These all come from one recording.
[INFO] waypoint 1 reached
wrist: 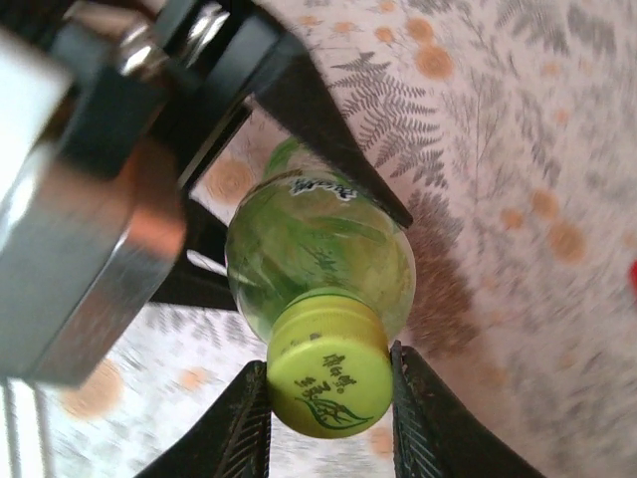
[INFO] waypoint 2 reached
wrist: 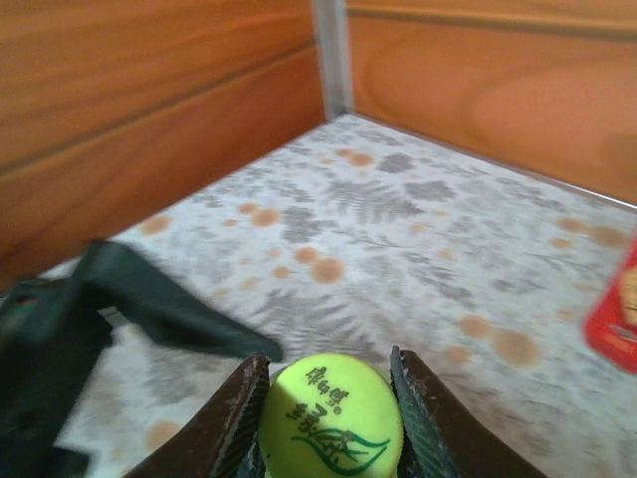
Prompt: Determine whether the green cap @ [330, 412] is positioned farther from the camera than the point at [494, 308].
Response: No

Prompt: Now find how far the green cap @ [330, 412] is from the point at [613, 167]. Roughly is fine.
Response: Around 59 cm

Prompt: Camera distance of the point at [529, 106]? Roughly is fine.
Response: Around 55 cm

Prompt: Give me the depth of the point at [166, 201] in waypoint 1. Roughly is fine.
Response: Around 7 cm

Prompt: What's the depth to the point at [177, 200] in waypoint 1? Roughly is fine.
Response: Around 7 cm

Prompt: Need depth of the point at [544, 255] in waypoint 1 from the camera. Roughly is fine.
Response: Around 34 cm

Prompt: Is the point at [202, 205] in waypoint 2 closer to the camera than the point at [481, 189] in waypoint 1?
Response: No

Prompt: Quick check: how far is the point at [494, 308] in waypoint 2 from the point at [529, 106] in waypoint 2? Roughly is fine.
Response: Around 32 cm

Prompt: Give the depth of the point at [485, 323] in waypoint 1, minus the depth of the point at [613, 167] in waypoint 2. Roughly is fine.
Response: -19 cm

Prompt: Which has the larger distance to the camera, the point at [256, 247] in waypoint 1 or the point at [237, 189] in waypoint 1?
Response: The point at [237, 189] in waypoint 1

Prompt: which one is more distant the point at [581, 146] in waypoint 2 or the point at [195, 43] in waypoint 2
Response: The point at [195, 43] in waypoint 2

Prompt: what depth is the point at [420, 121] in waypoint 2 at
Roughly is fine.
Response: Around 71 cm

